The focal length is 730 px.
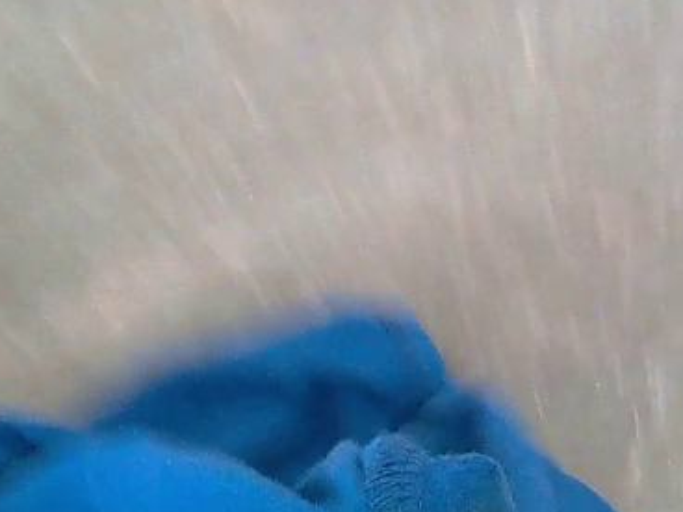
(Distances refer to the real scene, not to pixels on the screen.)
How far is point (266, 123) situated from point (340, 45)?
0.067 metres

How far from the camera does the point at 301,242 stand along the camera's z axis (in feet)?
1.329

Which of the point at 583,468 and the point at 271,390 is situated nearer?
the point at 583,468

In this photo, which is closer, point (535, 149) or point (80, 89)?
point (535, 149)

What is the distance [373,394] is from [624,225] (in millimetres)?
150

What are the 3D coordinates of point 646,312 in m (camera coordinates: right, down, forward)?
(0.144, 0.026, 0.328)

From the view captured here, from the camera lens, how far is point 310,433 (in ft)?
1.098

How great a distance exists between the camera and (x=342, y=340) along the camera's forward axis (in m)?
0.347

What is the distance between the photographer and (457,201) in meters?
0.385

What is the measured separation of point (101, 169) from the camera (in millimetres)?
474

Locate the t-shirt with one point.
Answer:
(412, 496)

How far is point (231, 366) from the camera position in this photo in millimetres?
356

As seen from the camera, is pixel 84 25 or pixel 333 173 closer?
pixel 333 173

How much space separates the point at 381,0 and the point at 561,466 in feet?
0.993

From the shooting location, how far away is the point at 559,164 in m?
0.375

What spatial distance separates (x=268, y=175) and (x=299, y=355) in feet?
0.422

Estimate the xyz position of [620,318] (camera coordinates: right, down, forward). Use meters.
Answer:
(0.132, 0.029, 0.331)

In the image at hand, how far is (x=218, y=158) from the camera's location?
1.472 feet
